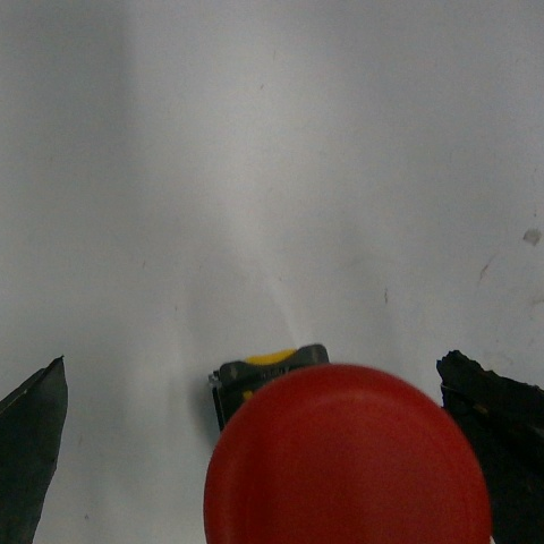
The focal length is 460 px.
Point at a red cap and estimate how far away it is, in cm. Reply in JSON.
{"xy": [339, 453], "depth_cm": 6.3}
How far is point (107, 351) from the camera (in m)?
0.131
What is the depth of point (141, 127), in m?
0.144
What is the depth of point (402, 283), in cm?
13.6
